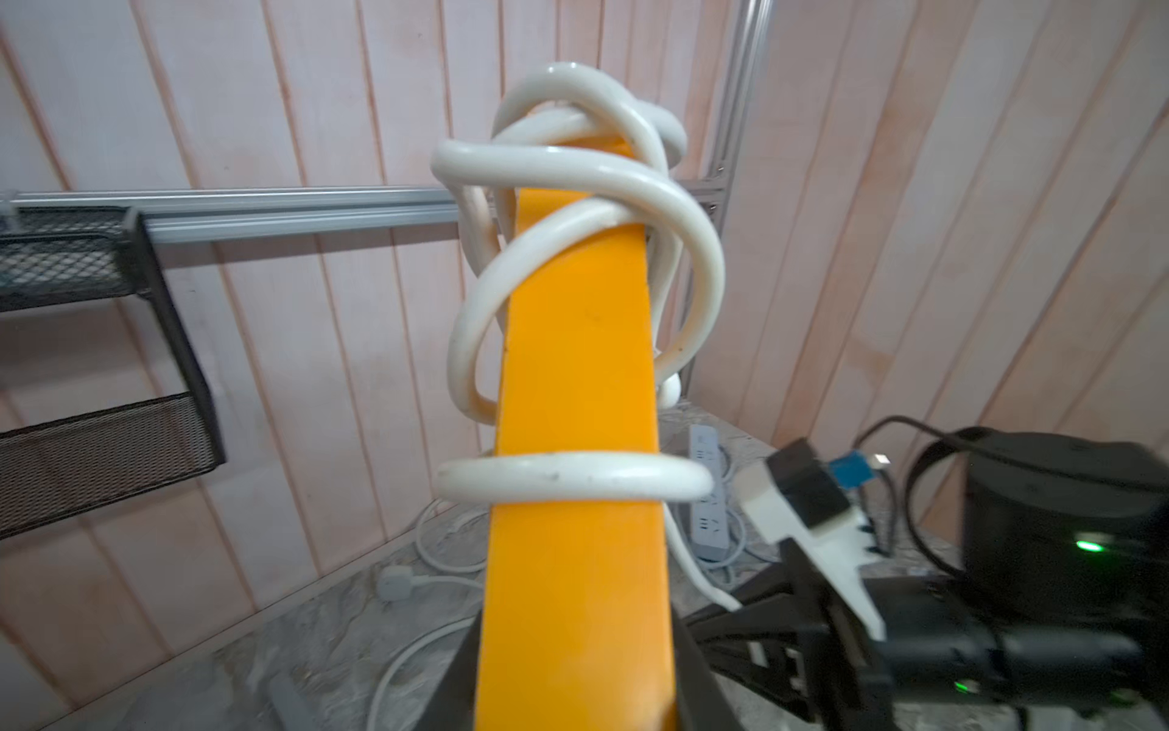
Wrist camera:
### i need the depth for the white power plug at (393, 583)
Roughly 45.7 cm.

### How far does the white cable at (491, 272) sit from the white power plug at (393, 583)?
Roughly 48.4 cm.

